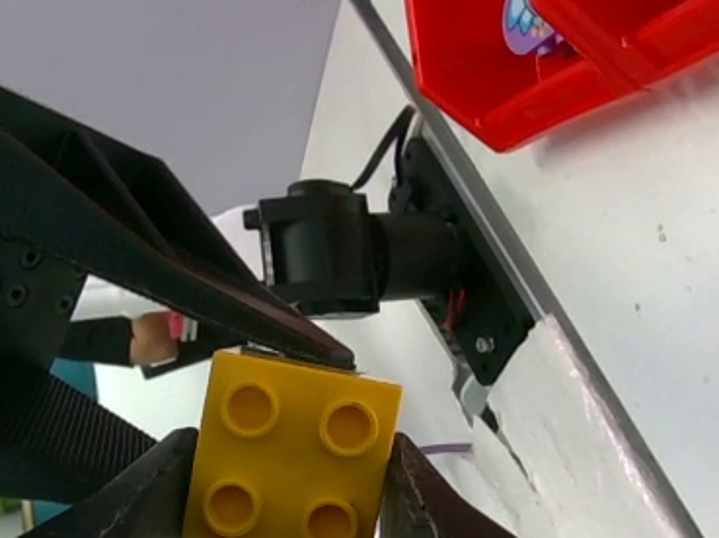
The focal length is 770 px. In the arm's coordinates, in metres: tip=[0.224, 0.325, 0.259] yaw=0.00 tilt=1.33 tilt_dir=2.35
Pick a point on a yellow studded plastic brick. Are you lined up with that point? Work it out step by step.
Yellow studded plastic brick: at (297, 449)
Going straight down, the gripper lands: right of the picture
Error right in the picture ≈ 0.017 m (measured in the arm's xy plane; from this camera angle, the point appears left of the landing spot)
Error up in the picture ≈ 0.003 m
Picture right, in the arm's axes = (cos(yaw), sin(yaw)) = (cos(0.00), sin(0.00)) = (1.000, 0.000)
Picture up, in the arm's axes = (-sin(yaw), cos(yaw)) = (0.000, 1.000)
Move = error right × picture right + error up × picture up = 0.017 × (1.000, 0.000) + 0.003 × (0.000, 1.000) = (0.017, 0.003) m
Goal = tip + move = (0.224, 0.325) + (0.017, 0.003) = (0.241, 0.328) m
Distance to move = √(0.017² + 0.003²) = 0.017 m
Lined up (within 0.02 m)? 0.017 < 0.02, so yes
